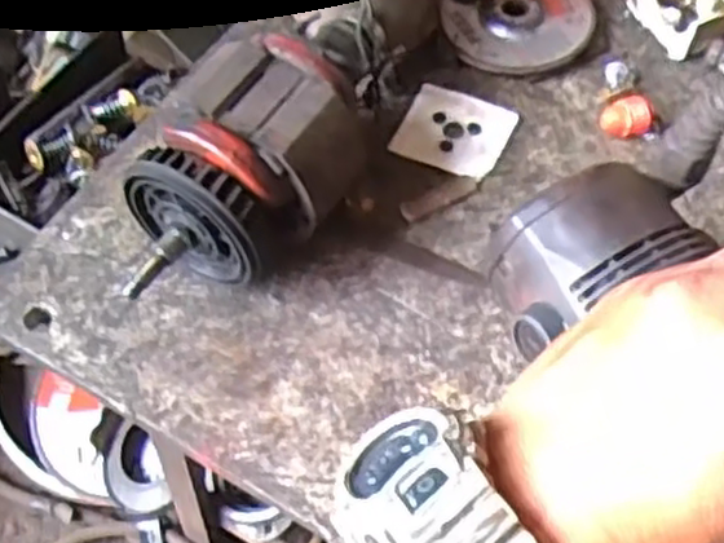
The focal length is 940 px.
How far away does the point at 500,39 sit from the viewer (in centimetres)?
56.2

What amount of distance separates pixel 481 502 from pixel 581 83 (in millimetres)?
354

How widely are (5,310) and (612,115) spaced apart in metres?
0.342

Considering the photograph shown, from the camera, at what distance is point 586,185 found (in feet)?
1.294

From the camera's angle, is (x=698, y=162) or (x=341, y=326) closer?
(x=698, y=162)

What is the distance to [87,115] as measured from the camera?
546 mm

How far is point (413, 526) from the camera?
26.6 cm

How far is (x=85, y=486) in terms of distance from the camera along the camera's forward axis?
0.682 meters

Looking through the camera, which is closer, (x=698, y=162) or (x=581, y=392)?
(x=581, y=392)

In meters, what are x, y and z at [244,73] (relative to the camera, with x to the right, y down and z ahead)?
(-0.055, -0.094, 0.444)

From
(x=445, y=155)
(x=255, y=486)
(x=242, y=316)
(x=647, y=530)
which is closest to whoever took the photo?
(x=647, y=530)

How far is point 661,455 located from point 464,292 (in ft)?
0.708

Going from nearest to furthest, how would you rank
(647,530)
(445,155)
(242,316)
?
1. (647,530)
2. (242,316)
3. (445,155)

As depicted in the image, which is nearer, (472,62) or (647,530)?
(647,530)

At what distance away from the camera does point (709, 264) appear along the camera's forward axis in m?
0.288

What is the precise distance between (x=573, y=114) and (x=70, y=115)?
0.293m

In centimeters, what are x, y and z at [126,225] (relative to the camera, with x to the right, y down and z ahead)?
(-12.4, -2.4, 48.8)

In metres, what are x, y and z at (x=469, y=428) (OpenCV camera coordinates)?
(0.032, 0.047, 0.284)

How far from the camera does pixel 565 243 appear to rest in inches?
15.24

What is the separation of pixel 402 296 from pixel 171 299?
117 mm

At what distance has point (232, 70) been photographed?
44.3cm

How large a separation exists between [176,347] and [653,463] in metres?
0.252

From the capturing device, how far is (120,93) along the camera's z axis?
0.564 metres
